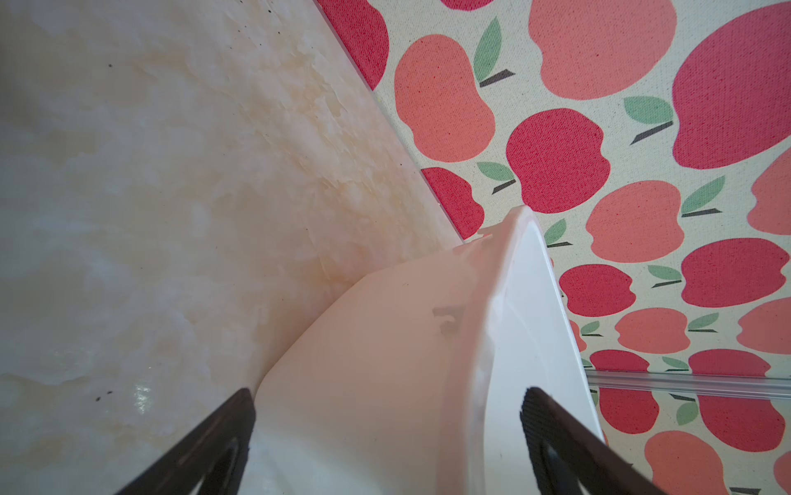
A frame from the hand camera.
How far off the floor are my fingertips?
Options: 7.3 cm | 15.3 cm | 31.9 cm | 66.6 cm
15.3 cm
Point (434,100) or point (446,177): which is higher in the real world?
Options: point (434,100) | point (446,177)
point (434,100)
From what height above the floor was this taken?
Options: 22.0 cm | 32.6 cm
22.0 cm
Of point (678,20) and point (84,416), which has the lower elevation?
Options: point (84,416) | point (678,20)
point (84,416)
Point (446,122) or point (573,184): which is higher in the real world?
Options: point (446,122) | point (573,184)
point (573,184)
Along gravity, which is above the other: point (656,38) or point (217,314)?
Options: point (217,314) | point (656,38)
point (656,38)
